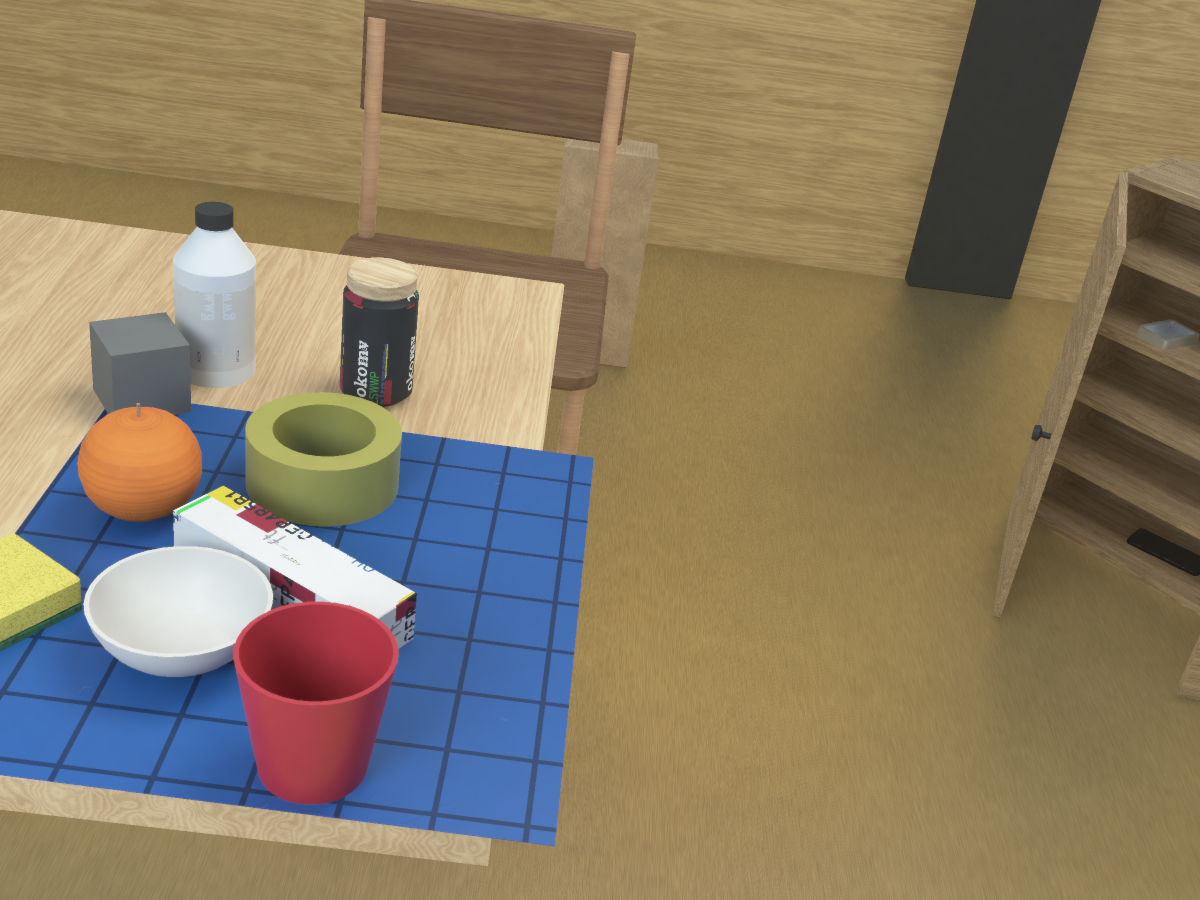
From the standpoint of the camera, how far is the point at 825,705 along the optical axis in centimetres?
220.9

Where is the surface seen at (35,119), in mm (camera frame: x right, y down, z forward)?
(-1437, -841, 3635)

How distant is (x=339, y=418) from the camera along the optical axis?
3.613 ft

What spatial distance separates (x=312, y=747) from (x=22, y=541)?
293 mm

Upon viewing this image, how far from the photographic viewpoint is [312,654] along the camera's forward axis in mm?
836

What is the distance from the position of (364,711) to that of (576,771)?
1.283 meters

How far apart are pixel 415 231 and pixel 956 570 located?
1.689m

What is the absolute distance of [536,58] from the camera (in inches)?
87.52

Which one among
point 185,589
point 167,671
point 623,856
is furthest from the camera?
point 623,856

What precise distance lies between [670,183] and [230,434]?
2639 mm

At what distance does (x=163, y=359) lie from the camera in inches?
43.93

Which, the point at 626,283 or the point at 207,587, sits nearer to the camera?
the point at 207,587

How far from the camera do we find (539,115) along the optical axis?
7.443 ft

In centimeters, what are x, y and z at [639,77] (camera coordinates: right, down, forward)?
(9.7, -91.5, 350.8)

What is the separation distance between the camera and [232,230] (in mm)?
1155

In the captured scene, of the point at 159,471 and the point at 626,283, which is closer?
the point at 159,471

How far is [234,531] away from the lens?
0.954 m

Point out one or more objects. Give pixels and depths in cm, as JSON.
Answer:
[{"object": "cup", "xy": [314, 668], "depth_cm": 83.9}]
